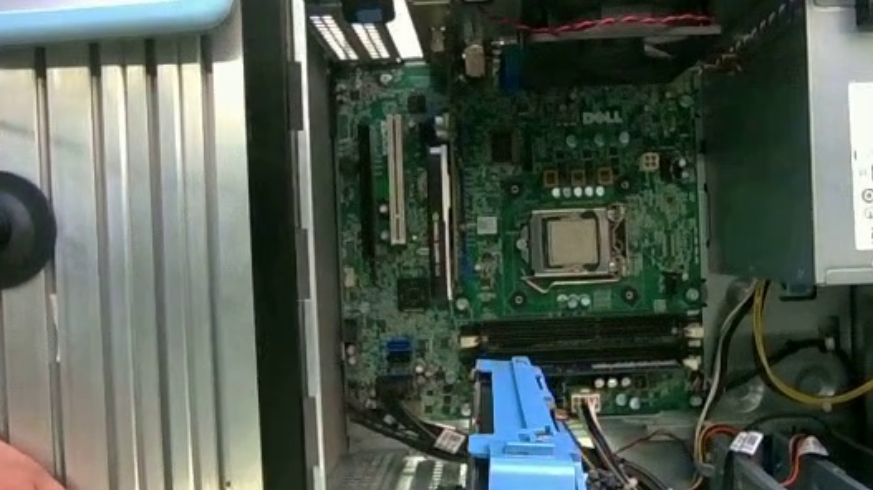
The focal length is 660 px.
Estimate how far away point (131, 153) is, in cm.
46.5
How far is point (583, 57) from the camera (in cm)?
33.5
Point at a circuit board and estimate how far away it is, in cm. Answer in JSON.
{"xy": [517, 224], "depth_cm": 44.5}
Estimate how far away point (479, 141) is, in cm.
44.6
